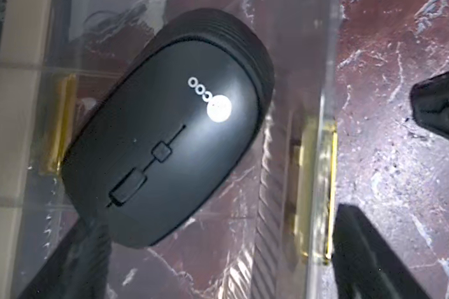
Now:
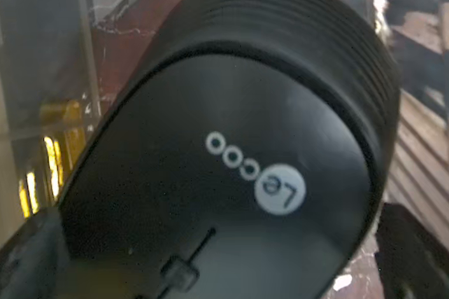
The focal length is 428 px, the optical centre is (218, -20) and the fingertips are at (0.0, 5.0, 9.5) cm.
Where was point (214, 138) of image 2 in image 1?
[192, 79]
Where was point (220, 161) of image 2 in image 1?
[193, 91]
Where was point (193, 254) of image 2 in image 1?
[171, 139]
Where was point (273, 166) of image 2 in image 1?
[218, 96]
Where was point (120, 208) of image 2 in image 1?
[132, 114]
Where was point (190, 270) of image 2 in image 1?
[168, 149]
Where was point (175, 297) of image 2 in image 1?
[156, 166]
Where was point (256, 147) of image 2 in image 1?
[211, 87]
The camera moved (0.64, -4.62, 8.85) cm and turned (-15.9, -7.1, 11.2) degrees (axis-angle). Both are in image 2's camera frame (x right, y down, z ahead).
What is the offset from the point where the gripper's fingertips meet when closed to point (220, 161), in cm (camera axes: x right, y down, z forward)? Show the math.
Match in image 1: (193, 91)
Lens distortion: small
With the camera's turn undone = (193, 91) rotated by (15.9, 7.1, -11.2) degrees = (256, -32)
Parallax in y = -32 - 161 = -193 px
Pixels from centre = -32 - (-20) = -12 px
Depth = (focal length * move down - pixels from centre * move ahead) / parallax = (428 * (-4.62) - (-12) * 8.85) / (-193) = (-1977.36 - (-106.2)) / (-193) = -1871.16 / (-193) = 9.7 cm
Right of the camera ≈ 0.0 cm
Down from the camera ≈ 3.8 cm
From the fingertips = (right, down, depth) - fingertips = (0.0, 3.8, 9.7) - (0.0, 5.0, 9.5) = (0.0, -1.2, 0.2) cm
Between the fingers? maybe
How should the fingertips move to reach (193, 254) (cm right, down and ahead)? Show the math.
Match in image 1: (171, 139)
Lens distortion: small
With the camera's turn undone = (171, 139) rotated by (15.9, 7.1, -11.2) degrees = (244, 14)
Parallax in y = 14 - 254 = -240 px
Pixels from centre = 14 - (-20) = 34 px
Depth = (focal length * move down - pixels from centre * move ahead) / parallax = (428 * (-4.62) - 34 * 8.85) / (-240) = (-1977.36 - 300.9) / (-240) = -2278.26 / (-240) = 9.5 cm
Right of the camera ≈ -0.6 cm
Down from the camera ≈ 5.7 cm
From the fingertips = (right, down, depth) - fingertips = (-0.6, 5.7, 9.5) - (0.0, 5.0, 9.5) = (-0.6, 0.7, 0.0) cm
Between the fingers? yes
